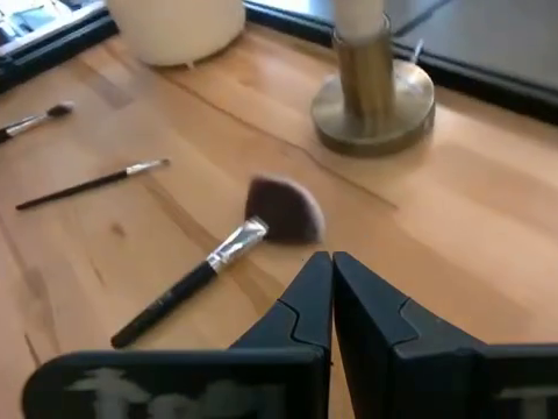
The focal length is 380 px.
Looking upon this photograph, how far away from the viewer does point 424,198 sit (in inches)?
9.82

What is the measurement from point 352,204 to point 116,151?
0.236 meters

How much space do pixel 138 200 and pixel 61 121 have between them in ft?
0.635

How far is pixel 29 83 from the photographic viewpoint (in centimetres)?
51.8

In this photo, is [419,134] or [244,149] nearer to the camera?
[419,134]

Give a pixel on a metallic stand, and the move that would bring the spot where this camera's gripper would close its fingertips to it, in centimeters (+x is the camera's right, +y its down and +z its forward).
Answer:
[373, 93], offset (5.2, -10.2, 16.2)

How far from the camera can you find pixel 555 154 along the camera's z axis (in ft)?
0.807

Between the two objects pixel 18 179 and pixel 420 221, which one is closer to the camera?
pixel 420 221

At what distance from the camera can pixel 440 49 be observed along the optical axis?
323mm

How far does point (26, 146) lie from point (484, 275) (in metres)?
0.445

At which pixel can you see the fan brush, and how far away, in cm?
(212,264), 24.5 cm

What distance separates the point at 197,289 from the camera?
0.794ft

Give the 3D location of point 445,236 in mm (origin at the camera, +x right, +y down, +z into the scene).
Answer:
(103, 17, 228)

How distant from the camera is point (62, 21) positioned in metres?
0.602

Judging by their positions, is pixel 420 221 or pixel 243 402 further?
pixel 420 221

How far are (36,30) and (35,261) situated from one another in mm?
472

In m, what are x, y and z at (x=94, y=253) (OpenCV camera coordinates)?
(-0.136, 0.032, 0.289)

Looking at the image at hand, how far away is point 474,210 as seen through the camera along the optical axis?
0.769 ft

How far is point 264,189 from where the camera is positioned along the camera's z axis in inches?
10.78
